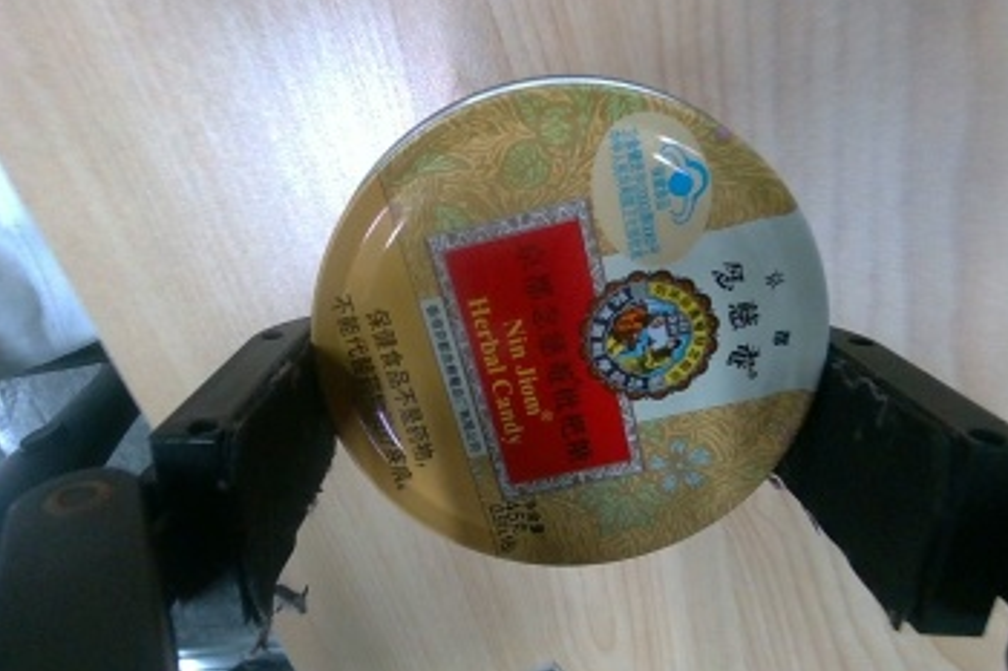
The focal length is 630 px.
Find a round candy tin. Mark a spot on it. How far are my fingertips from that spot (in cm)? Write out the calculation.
Where the fingertips would meet: pixel (541, 364), depth ≈ 11.2 cm
Round candy tin: pixel (571, 298), depth ≈ 7.8 cm
Ahead = object depth - fingertip depth = 7.8 - 11.2 = -3.4 cm
Right of the fingertips ≈ 0.1 cm
Down from the fingertips ≈ -1.0 cm
Total distance = √(ahead² + right² + down²) = √((-3.4)² + 0.1² + (-1.0)²) = 3.5 cm
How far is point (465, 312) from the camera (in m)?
0.080
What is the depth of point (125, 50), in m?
0.152
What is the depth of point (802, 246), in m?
0.077
